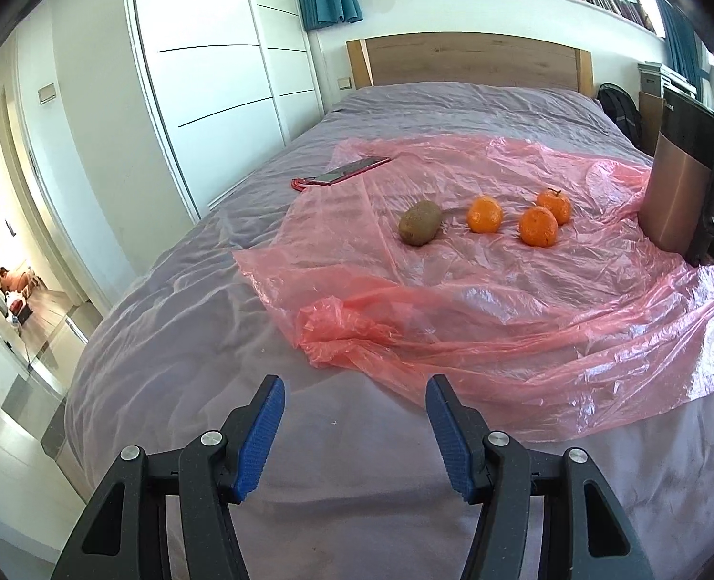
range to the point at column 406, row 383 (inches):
7
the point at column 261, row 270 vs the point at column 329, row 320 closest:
point at column 329, row 320
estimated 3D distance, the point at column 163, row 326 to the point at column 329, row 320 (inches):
8
